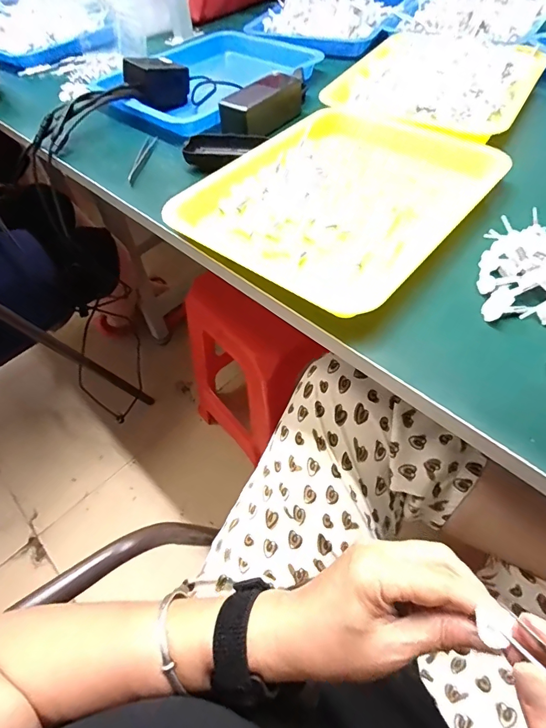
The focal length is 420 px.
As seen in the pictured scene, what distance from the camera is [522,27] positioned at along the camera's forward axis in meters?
0.728

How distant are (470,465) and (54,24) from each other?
4.297 ft

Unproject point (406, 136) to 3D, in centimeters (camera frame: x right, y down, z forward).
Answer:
(17.4, -29.7, 54.4)

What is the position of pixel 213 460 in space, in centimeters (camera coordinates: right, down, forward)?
(-15.8, 25.7, 111.5)

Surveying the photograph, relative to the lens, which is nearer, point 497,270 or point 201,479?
point 497,270

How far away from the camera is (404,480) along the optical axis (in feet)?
1.390

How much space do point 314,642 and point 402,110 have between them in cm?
61.7

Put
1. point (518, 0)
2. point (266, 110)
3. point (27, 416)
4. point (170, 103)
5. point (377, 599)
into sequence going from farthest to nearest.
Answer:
point (27, 416) → point (518, 0) → point (170, 103) → point (266, 110) → point (377, 599)

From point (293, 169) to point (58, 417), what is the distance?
1019 millimetres

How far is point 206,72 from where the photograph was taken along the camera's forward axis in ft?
2.690

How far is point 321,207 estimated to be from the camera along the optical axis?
453mm

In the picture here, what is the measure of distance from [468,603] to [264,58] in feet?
3.158

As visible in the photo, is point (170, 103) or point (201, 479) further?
point (201, 479)

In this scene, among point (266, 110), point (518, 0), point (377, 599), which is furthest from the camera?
point (518, 0)

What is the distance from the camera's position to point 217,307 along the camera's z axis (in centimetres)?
79.0

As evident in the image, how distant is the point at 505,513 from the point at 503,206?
32.8 cm

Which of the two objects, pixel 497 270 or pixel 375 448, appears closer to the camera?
pixel 497 270

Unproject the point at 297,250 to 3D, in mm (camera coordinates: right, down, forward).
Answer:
(25, -116, 430)

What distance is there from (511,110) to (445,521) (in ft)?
1.797

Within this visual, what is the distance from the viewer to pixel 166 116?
0.665 meters

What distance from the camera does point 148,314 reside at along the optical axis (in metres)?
1.303

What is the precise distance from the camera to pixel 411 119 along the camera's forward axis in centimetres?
55.7

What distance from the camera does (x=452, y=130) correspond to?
54.9 centimetres
